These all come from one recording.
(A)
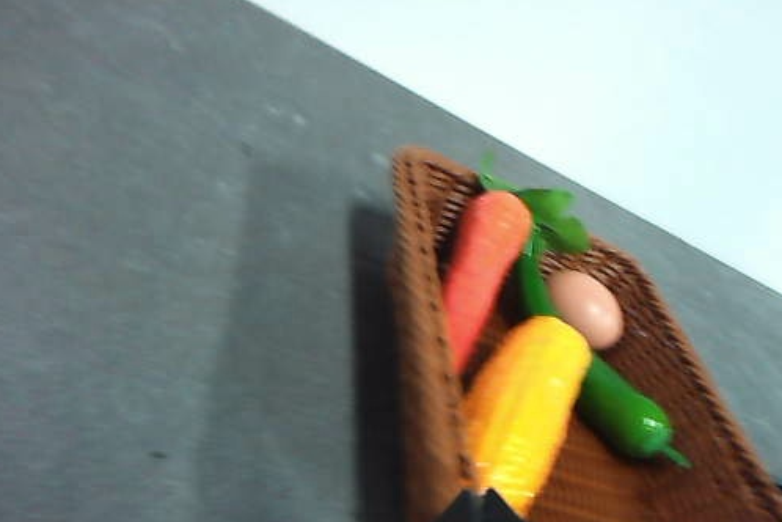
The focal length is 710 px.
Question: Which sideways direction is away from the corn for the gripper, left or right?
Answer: Left.

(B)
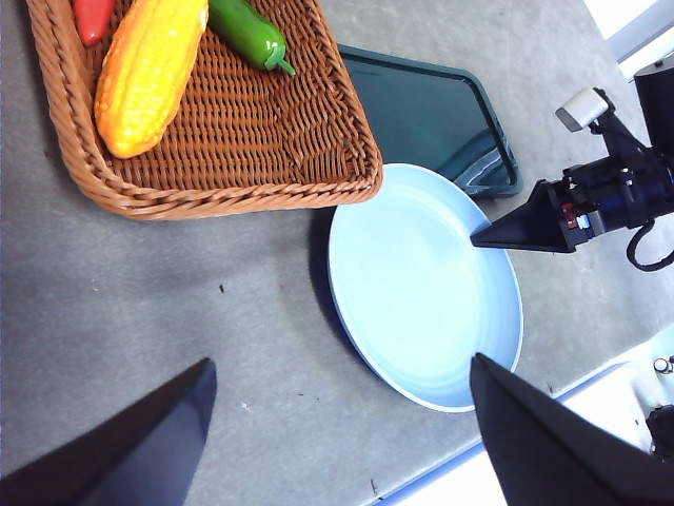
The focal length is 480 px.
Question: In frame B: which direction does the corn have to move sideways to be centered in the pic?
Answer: Right.

